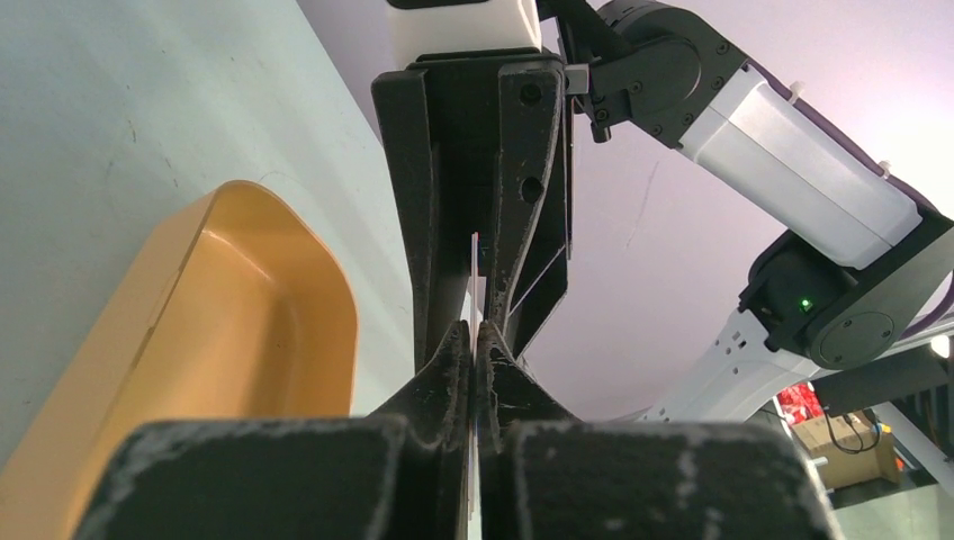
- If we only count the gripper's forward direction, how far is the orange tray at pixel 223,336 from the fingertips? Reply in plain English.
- The along-axis distance from the fingertips to the orange tray at pixel 223,336 works out to 40 mm.
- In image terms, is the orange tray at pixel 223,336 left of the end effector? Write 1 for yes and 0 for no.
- 1
